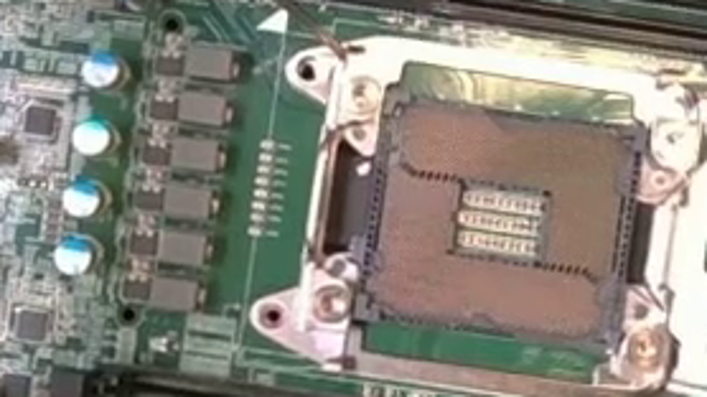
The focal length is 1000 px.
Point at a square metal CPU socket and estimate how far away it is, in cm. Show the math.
Location: (502, 225)
Endpoints: (372, 206), (632, 239)
Apparent size = sqrt((632 - 372)**2 + (239 - 206)**2) = 262 px
True size ~ 5.9 cm
Depth = focal length * true size / apparent size = 1000 * 5.9 / 262 = 22.5 cm
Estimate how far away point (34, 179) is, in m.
0.229
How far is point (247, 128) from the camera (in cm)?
22.9
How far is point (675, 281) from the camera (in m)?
0.220
